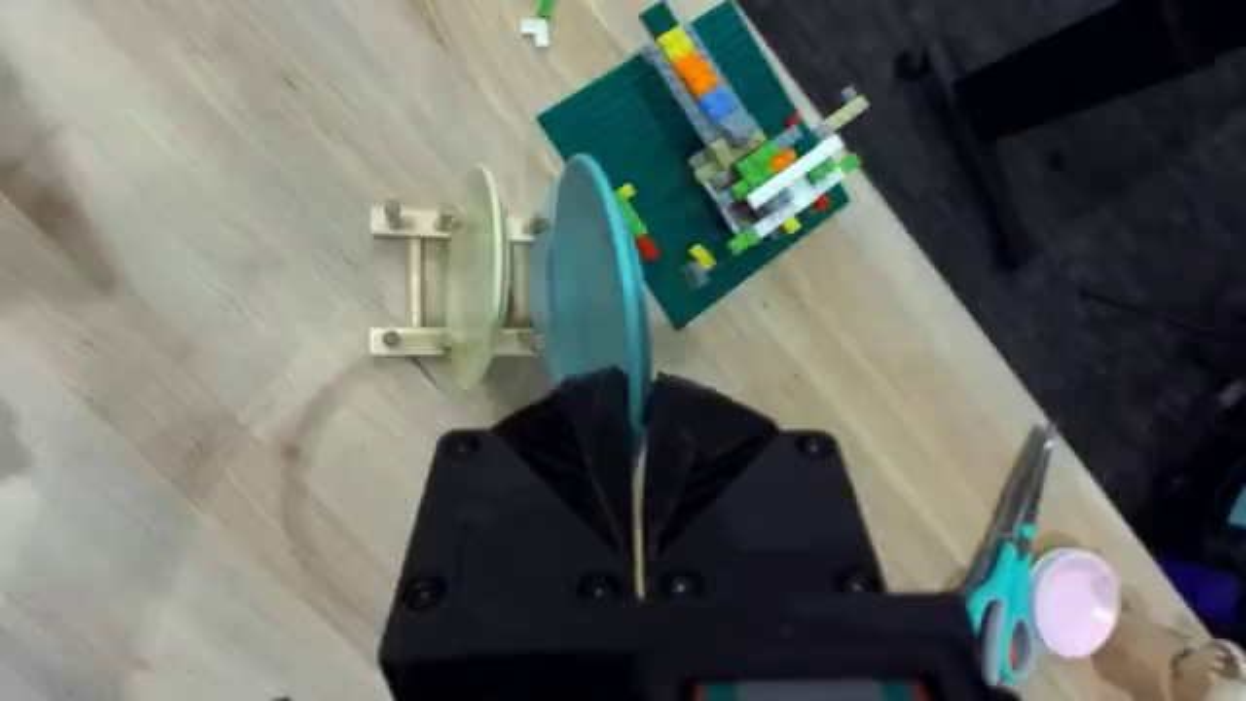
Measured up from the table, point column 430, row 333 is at 16 millimetres.
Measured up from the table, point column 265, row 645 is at 0 millimetres.
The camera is 439 millimetres above the table.
